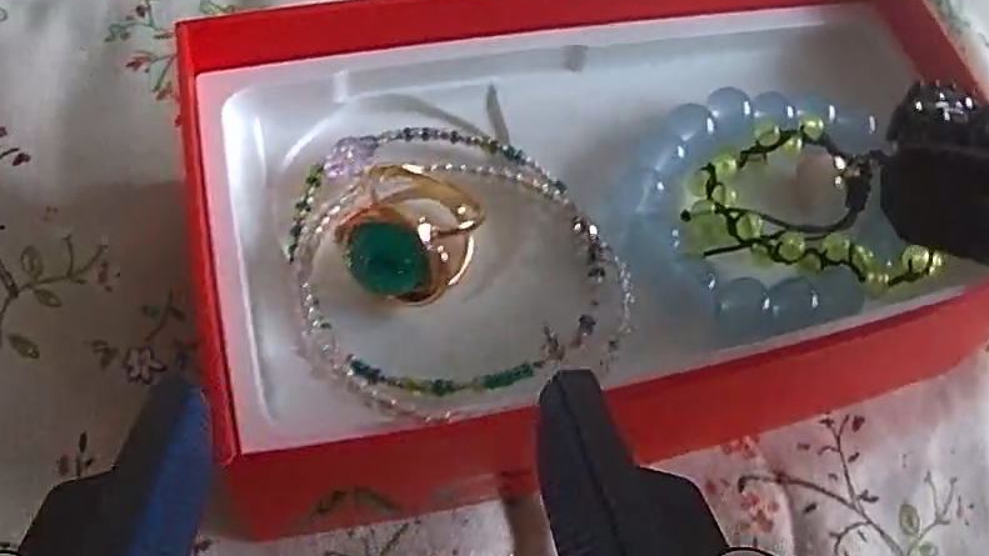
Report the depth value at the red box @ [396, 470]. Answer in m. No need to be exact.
0.15m

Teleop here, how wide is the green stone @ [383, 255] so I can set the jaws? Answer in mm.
15mm

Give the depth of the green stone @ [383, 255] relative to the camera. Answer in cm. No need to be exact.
17cm

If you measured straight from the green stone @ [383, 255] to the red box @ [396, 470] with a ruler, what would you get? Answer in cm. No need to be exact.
4cm

